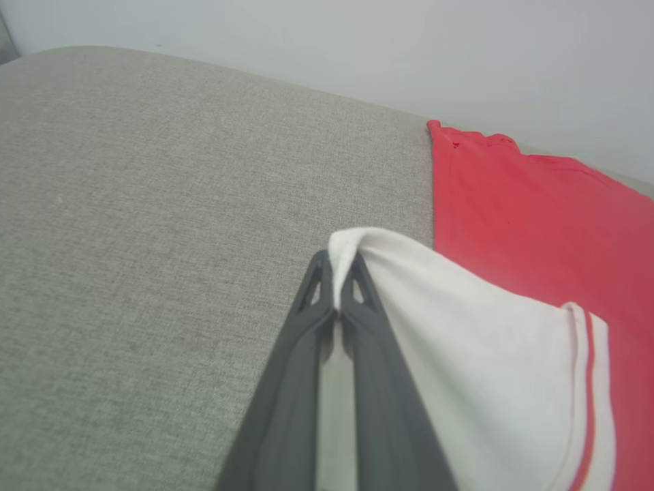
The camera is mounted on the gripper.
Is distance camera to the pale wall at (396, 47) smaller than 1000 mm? yep
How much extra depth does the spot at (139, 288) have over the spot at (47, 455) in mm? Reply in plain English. Roughly 43 mm farther from the camera.
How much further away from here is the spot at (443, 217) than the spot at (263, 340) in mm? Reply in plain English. The spot at (443, 217) is 71 mm farther back.
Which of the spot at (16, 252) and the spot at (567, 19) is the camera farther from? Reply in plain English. Looks like the spot at (567, 19).
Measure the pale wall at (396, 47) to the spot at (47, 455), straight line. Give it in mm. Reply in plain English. ~547 mm
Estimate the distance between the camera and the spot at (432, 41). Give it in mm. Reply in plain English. 459 mm or so.
